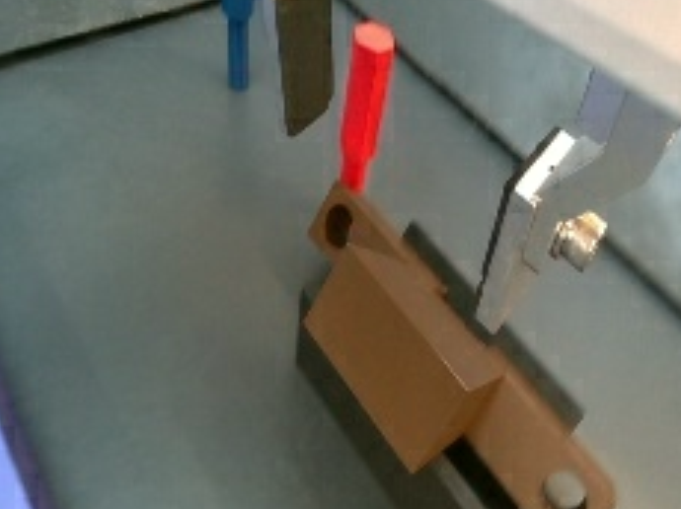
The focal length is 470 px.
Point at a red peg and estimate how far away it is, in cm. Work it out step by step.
Location: (374, 42)
Opposite edges: (347, 104), (383, 108)
Apparent size = √((383 - 347)² + (108 - 104)²) = 36 px
Actual size ≈ 2.0 cm
Distance = focal length · actual size / apparent size = 470 · 2.0 / 36 = 26.1 cm
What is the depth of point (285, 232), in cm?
30.0
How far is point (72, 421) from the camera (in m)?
0.22
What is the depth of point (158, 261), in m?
0.27
